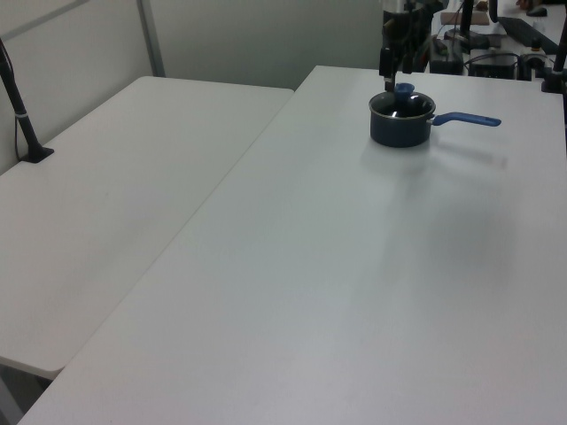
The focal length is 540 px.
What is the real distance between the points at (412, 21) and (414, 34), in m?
0.030
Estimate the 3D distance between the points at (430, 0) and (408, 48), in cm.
21.9
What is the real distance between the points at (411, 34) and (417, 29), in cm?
1.9
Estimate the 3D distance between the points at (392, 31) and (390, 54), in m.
0.049
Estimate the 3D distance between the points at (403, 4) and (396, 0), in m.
0.017
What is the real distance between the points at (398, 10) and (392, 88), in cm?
17.0
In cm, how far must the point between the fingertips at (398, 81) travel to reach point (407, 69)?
4.6
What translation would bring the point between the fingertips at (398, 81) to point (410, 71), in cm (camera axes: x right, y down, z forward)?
3.2, -2.8, 1.7
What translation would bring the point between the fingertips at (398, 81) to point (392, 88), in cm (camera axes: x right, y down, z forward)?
-2.1, 2.5, -3.7
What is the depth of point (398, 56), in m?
1.149
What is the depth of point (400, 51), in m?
1.145
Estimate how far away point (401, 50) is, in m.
1.144
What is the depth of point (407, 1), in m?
1.061
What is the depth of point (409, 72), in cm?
123.8
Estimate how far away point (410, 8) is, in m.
1.062
